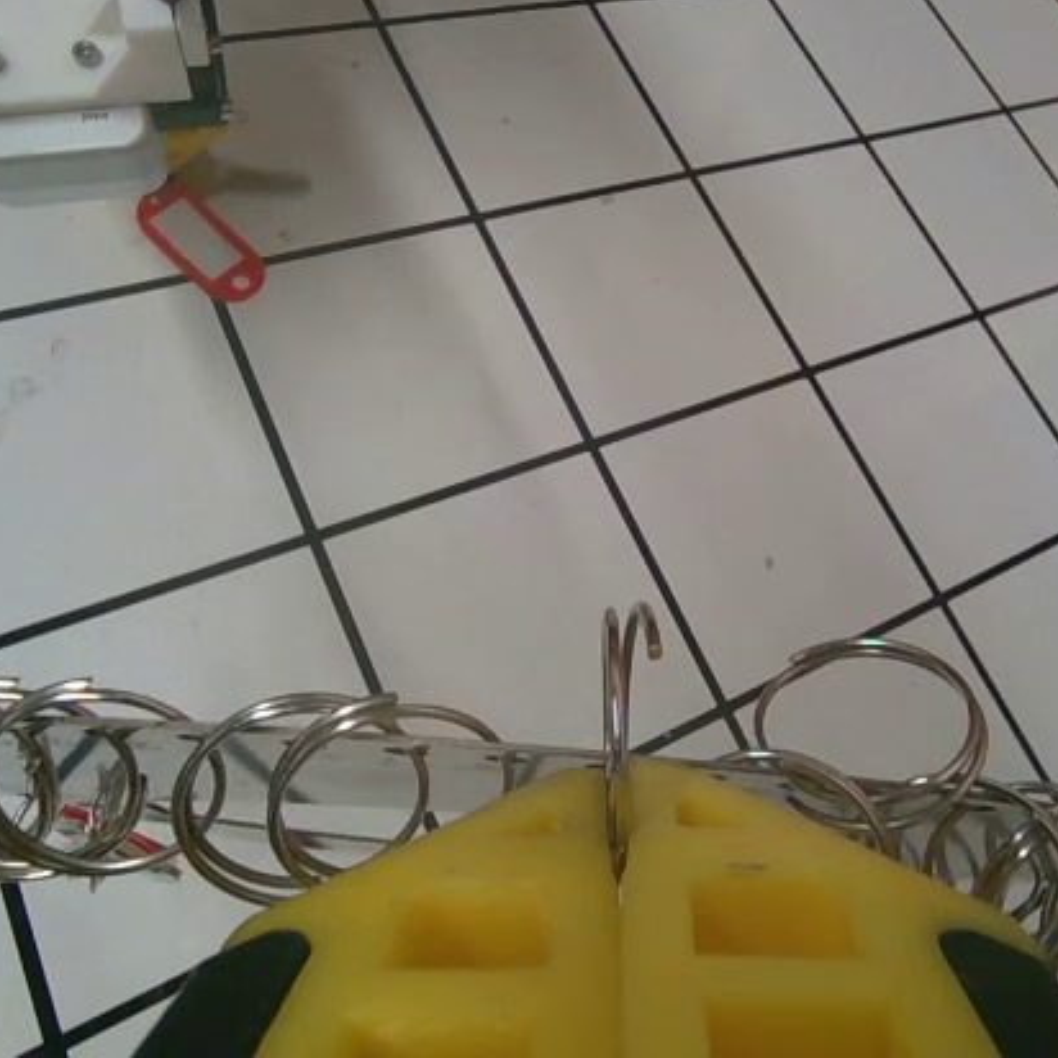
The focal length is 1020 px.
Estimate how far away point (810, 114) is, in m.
0.466
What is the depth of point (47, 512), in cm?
28.7
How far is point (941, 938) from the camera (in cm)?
6.2
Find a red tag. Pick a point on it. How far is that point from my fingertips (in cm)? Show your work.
Where the fingertips would meet: at (620, 826), depth ≈ 9.3 cm
Red tag: at (229, 286), depth ≈ 33.6 cm
Forward = object depth - fingertip depth = 33.6 - 9.3 = 24.3 cm
Right of the fingertips ≈ -12.4 cm
Down from the fingertips ≈ -9.0 cm
Straight-line distance = √(forward² + right² + down²) = √(24.3² + (-12.4)² + (-9.0)²) = 28.7 cm
